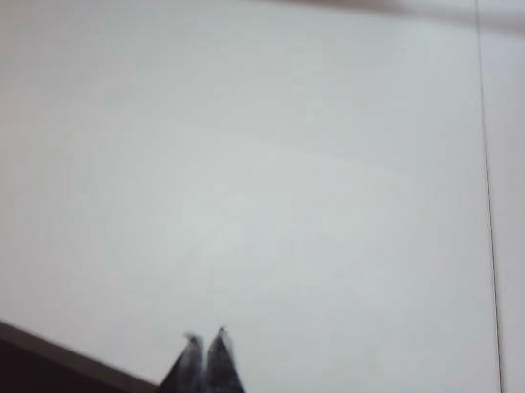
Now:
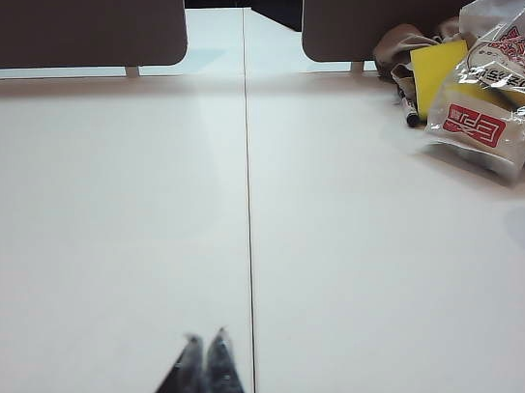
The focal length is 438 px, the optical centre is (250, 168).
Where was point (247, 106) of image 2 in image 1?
[480, 43]
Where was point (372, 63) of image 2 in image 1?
out of view
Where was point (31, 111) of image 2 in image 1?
[252, 10]
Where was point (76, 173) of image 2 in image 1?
[297, 81]
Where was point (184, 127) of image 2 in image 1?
[405, 54]
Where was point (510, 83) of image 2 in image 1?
out of view
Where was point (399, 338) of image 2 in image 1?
out of view
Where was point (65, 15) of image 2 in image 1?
out of view
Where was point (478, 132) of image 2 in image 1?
out of view
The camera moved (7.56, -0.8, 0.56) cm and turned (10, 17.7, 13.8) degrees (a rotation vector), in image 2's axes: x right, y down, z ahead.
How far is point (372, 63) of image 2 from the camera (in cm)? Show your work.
Match in image 1: out of view, so can't triangulate
Depth by eye ≈ 79.2 cm
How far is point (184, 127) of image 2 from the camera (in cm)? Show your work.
Match in image 1: (405, 54)
Lens distortion: small
Corrected for the turn = (405, 54) rotated by (-10, -17.7, -13.8) degrees = (242, 121)
Shift in x = 242 − 184 = 58 px
Pixels from centre = 242 − 250 = -8 px
Depth = (focal length × move right − pixels from centre × move ahead) ÷ shift = (438 × 7.56 − (-8) × 0.56) ÷ 58 = (3311.28 − (-4.48)) ÷ 58 = 3315.76 ÷ 58 = 57.2 cm
